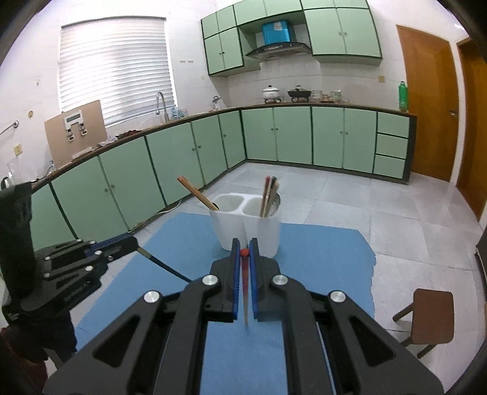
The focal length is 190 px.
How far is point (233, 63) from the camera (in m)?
1.989
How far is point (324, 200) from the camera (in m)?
1.488
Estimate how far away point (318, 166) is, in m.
2.032
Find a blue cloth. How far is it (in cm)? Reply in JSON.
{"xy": [191, 243], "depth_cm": 48.0}
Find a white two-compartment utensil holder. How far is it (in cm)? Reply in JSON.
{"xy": [237, 218], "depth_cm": 36.8}
